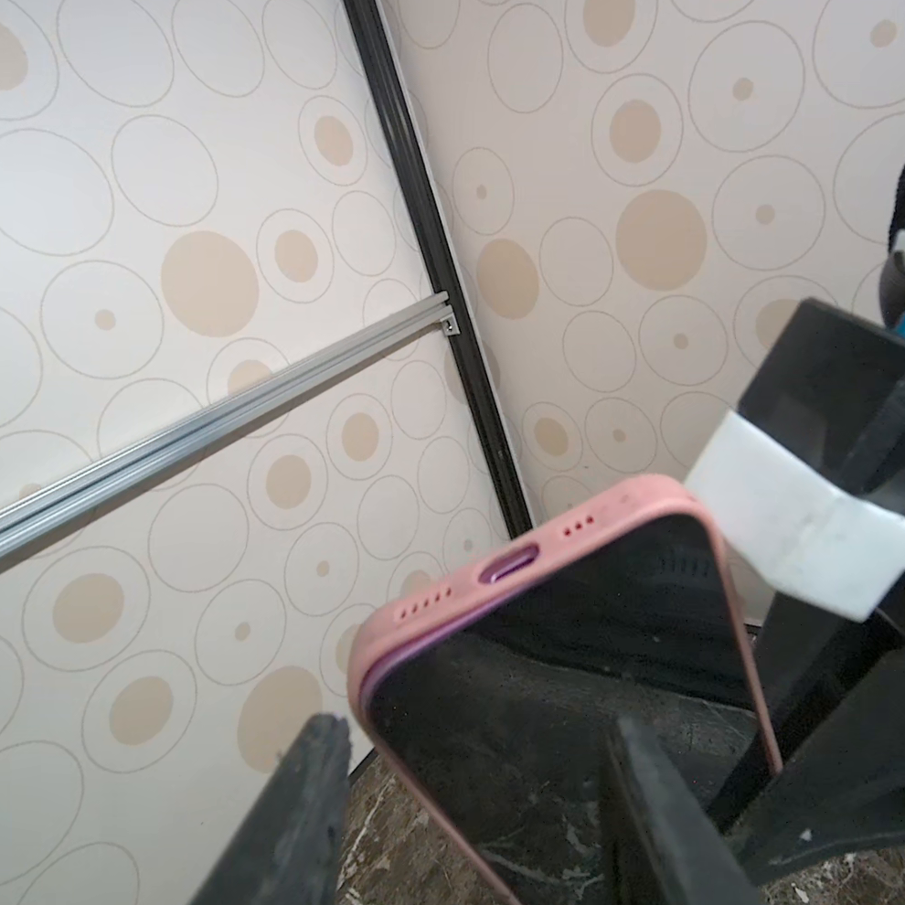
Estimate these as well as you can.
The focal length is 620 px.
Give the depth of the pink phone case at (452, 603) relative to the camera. Depth: 11.2cm.
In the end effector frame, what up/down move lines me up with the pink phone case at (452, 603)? Should be 0.6cm up.
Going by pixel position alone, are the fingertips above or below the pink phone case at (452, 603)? In the picture, the fingertips are below the pink phone case at (452, 603).
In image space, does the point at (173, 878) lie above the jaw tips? No.
